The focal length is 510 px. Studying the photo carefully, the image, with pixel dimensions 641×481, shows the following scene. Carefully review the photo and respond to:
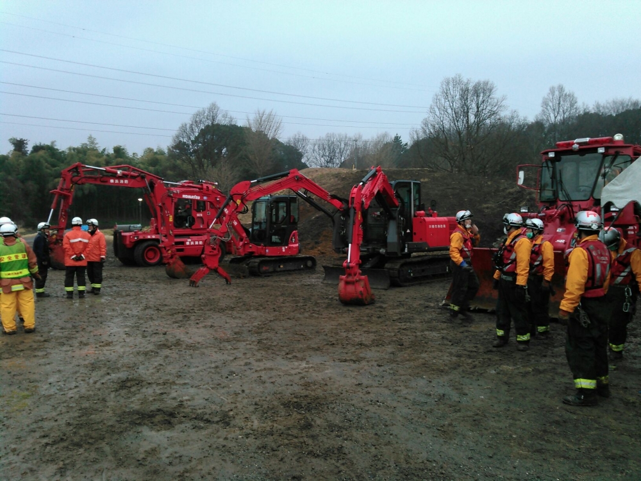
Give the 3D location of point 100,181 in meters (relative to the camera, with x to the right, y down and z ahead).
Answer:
(-7.27, -1.94, 16.86)

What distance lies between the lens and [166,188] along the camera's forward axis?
1792 cm

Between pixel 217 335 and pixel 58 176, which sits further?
pixel 58 176

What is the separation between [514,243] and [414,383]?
8.71ft

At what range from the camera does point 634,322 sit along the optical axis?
8680mm

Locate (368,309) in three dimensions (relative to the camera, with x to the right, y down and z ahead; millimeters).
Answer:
(944, 1362, 10094)

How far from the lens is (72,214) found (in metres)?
41.3

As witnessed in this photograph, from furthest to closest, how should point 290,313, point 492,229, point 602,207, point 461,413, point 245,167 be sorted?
point 245,167
point 492,229
point 290,313
point 602,207
point 461,413

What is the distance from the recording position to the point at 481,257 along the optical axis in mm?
9445

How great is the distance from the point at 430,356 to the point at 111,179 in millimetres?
13607

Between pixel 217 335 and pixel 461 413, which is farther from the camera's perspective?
pixel 217 335

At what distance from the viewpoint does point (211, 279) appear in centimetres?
1481

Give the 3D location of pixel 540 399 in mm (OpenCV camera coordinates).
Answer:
(2257, 1633, 5234)

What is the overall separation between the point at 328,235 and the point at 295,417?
17577 millimetres

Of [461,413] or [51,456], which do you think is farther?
[461,413]

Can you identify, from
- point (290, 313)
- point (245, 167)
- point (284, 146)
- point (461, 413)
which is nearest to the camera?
point (461, 413)

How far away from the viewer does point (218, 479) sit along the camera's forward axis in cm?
368

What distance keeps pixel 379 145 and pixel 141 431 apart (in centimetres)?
4726

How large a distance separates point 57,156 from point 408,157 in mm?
30800

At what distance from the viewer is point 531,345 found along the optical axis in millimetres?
7359

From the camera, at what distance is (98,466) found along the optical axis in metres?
3.85

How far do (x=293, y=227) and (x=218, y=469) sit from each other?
13.0m

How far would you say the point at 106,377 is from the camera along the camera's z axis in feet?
19.8
